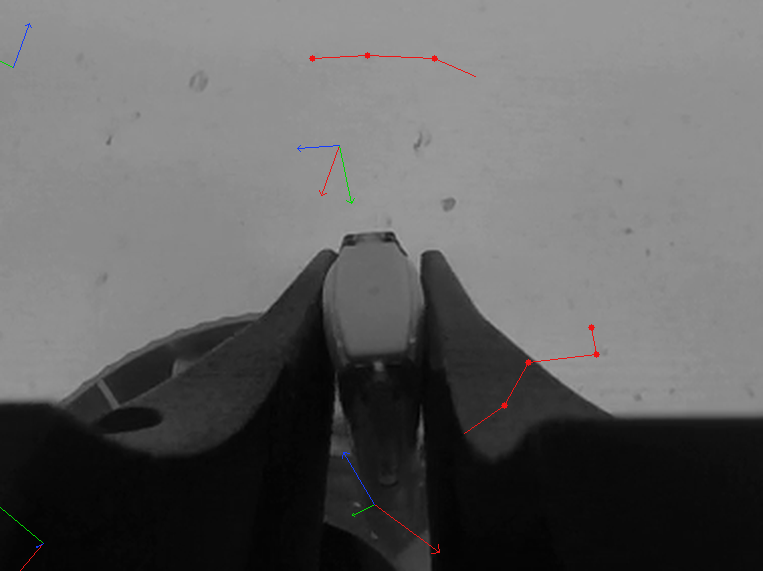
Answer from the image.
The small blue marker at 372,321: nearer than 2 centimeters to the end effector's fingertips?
No

